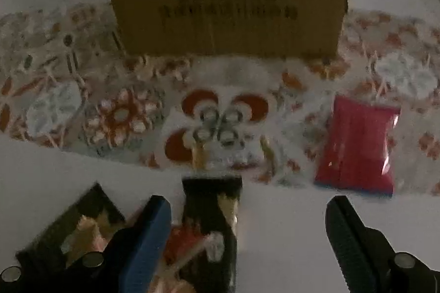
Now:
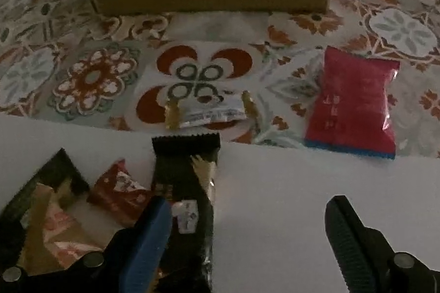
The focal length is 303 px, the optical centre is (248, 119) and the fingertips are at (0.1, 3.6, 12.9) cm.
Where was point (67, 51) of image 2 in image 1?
[94, 86]
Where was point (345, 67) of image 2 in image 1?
[352, 113]
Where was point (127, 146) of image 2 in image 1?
[158, 183]
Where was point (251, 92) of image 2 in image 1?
[267, 136]
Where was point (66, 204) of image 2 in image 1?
[105, 234]
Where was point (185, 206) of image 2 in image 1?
[213, 238]
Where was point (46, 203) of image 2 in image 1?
[91, 235]
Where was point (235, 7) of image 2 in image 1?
[252, 51]
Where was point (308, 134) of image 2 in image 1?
[318, 176]
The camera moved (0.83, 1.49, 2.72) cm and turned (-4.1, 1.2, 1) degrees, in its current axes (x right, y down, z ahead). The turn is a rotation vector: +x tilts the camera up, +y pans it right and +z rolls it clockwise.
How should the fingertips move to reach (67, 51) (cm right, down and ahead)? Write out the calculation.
Match in image 1: (94, 86)
Lens distortion: too large to triangulate
Depth by eye ≈ 24.7 cm
Right of the camera ≈ -17.4 cm
Down from the camera ≈ -6.5 cm
Offset = (right, down, depth) - fingertips = (-17.4, -6.5, 24.7) - (0.1, 3.6, 12.9) = (-17.5, -10.1, 11.8) cm
Would the fingertips close on that exact spot? no
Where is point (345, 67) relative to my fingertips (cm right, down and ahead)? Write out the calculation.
Match in image 1: (352, 113)
Lens distortion: too large to triangulate
Depth by eye ≈ 19.2 cm
Right of the camera ≈ 6.5 cm
Down from the camera ≈ -3.5 cm
Offset = (right, down, depth) - fingertips = (6.5, -3.5, 19.2) - (0.1, 3.6, 12.9) = (6.4, -7.1, 6.3) cm
Would the fingertips close on that exact spot? no
